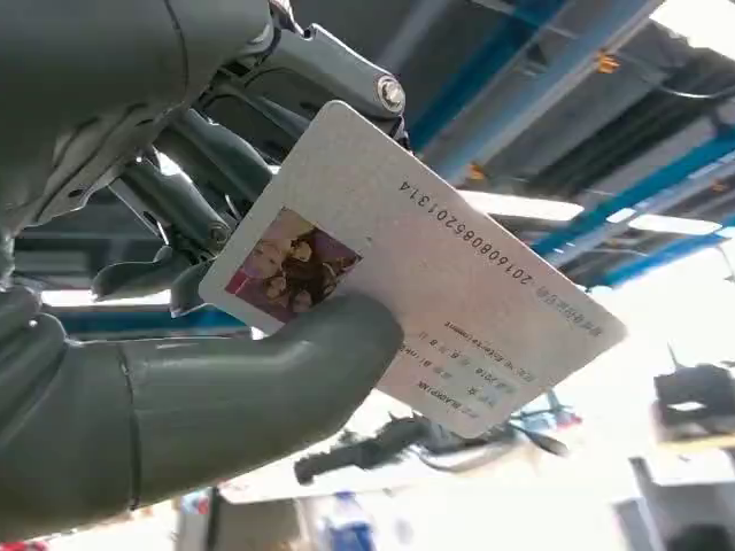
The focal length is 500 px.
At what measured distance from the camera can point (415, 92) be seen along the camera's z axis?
2621 mm

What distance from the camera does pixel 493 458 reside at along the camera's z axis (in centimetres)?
48.0

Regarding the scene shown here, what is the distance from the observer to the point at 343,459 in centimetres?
67.9

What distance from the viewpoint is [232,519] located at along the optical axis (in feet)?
3.71

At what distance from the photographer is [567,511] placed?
0.48 m

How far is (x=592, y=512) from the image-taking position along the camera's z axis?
1.603ft

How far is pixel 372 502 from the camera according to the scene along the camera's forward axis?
0.84 meters

